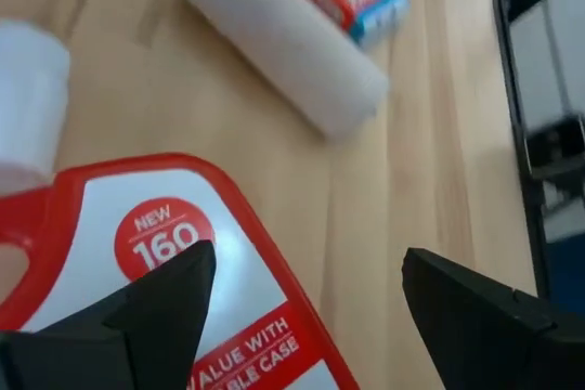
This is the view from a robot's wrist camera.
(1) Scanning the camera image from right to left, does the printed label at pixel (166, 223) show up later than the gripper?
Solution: yes
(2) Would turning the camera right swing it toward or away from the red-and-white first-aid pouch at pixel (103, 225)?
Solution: away from
